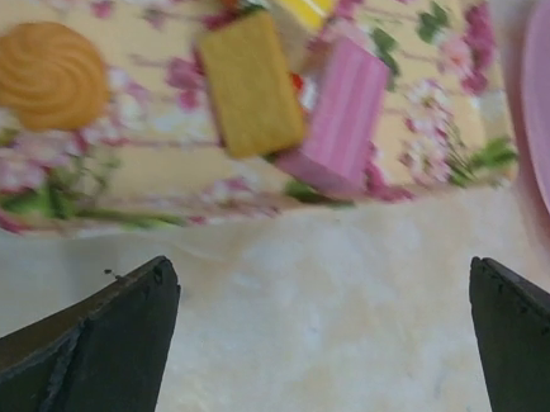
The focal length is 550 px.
Q: Which way do you tap the swirl cookie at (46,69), left or right in this view, to open the gap between it and the biscuit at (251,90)?
A: left
Q: Seen from in front of a backlit sign showing this photo, does the swirl cookie appear to the left or right of the pink wafer?
A: left
Q: If the image were displayed upside down on a monitor, which of the pink wafer or the biscuit would a viewer see further up the screen?
A: the pink wafer
